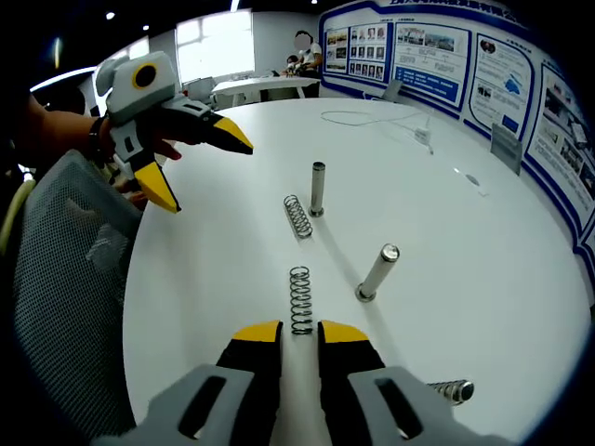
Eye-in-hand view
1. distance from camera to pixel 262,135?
About 15in.
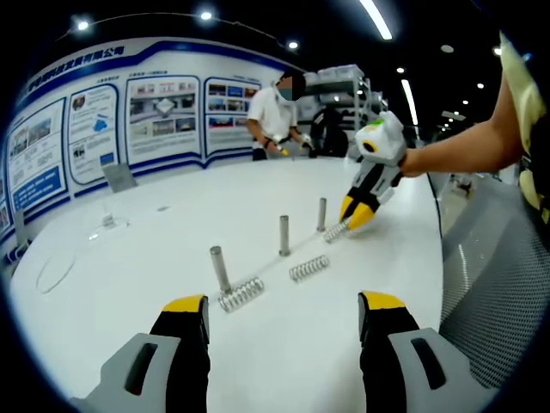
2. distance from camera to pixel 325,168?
About 40in.
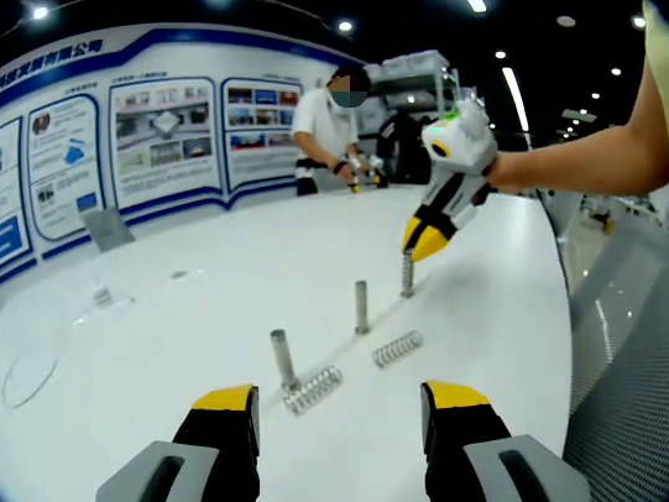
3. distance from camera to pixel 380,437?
About 6in.
